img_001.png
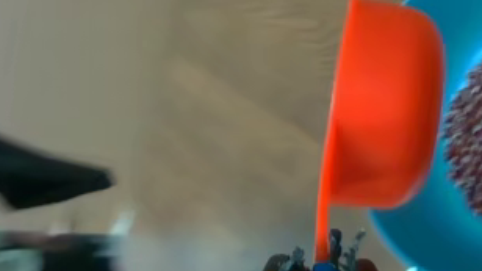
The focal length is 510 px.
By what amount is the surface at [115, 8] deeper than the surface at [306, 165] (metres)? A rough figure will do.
about 0.40 metres
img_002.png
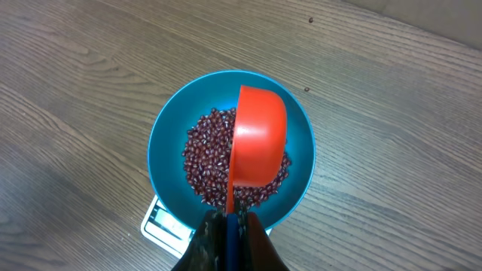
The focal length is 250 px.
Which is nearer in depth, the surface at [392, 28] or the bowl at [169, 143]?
the bowl at [169, 143]
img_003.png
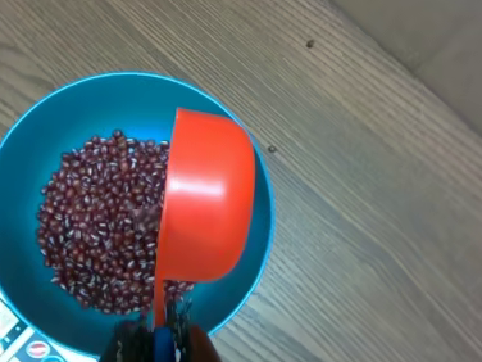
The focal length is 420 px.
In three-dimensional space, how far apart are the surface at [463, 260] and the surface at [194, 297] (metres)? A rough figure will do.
about 0.24 metres
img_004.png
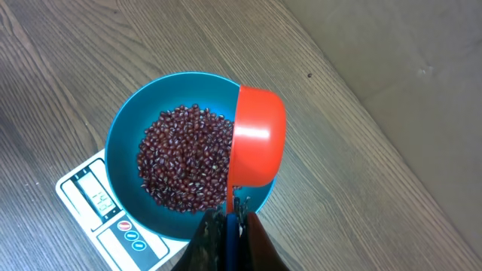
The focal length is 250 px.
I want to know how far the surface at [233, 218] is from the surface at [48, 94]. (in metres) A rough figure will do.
about 0.35 metres
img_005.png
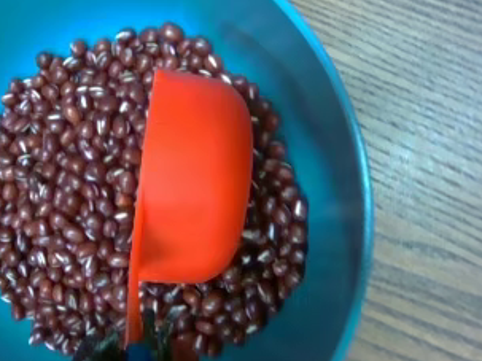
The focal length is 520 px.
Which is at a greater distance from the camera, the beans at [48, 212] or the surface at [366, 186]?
the beans at [48, 212]
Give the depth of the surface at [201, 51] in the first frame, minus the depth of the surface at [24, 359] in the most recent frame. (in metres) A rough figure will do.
0.68 metres
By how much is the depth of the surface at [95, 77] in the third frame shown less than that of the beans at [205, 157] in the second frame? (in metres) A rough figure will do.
0.05 metres
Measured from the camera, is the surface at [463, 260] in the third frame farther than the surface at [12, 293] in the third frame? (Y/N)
Y
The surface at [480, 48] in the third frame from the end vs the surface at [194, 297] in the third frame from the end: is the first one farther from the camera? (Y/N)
Y
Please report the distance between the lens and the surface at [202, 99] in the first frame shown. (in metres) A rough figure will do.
about 0.82 metres
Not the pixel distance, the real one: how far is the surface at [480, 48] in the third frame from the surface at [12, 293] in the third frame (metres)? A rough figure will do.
about 0.39 metres
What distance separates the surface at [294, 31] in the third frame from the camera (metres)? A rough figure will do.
about 0.41 metres
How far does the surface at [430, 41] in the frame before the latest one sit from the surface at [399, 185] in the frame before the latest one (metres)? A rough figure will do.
about 0.22 metres
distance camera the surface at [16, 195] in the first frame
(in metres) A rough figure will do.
about 0.32 metres
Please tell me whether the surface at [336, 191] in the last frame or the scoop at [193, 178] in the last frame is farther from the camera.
the surface at [336, 191] in the last frame
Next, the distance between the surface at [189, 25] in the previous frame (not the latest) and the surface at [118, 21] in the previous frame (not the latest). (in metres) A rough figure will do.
about 0.10 metres
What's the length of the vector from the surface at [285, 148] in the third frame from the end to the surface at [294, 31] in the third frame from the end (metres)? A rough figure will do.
about 0.12 metres
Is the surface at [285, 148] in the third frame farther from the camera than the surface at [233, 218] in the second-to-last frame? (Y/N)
Y
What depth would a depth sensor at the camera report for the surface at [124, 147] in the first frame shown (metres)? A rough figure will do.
about 1.04 metres
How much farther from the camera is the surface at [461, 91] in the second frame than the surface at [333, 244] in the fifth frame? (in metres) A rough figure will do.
0.16 metres
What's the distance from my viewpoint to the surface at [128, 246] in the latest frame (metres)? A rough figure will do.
about 0.18 metres
